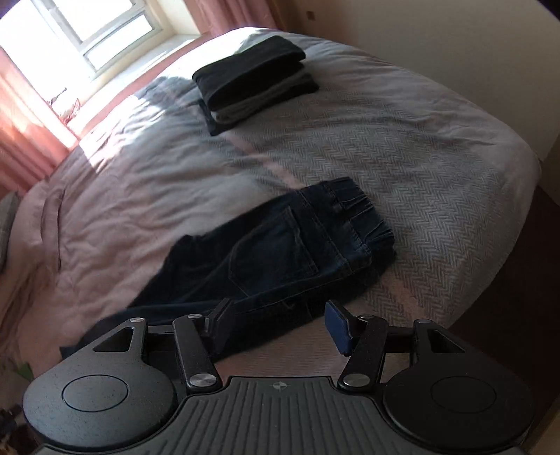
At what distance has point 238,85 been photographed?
20.55 inches

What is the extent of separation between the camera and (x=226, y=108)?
526 millimetres

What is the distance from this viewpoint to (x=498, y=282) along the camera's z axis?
29.0 centimetres

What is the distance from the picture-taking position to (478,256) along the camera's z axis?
306mm

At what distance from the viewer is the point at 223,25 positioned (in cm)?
123.2

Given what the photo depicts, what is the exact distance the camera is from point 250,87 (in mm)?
524

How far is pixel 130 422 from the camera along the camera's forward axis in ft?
0.127

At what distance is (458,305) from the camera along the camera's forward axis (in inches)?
11.52

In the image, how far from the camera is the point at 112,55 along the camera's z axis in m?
1.545
